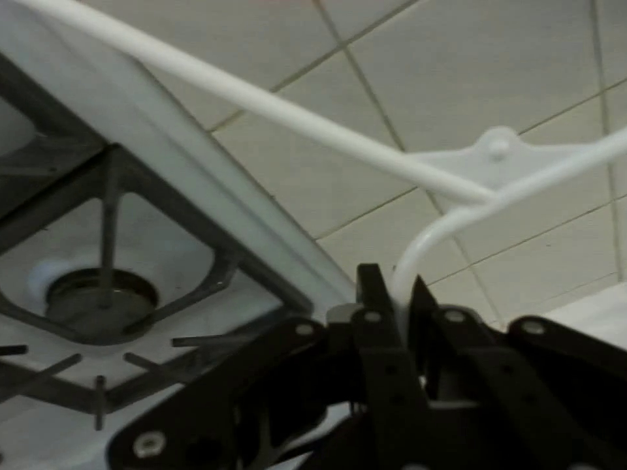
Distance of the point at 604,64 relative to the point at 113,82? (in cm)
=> About 25.4cm
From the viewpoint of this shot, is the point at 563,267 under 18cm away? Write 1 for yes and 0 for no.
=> 0
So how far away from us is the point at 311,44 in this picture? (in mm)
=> About 224mm
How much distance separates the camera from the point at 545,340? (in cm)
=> About 11.6cm
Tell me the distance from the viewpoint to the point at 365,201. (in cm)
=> About 31.2cm
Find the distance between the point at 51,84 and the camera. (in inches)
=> About 8.7in
